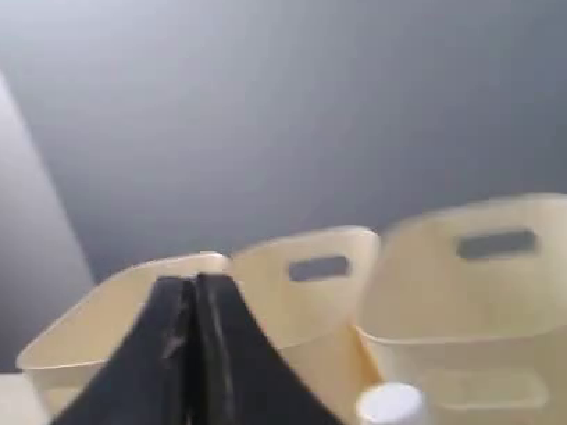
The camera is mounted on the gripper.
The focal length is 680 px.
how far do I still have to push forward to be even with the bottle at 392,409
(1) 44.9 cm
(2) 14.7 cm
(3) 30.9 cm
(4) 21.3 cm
4
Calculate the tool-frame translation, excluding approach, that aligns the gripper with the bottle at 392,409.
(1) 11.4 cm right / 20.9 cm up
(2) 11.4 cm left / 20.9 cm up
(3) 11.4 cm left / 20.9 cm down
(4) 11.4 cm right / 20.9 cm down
4
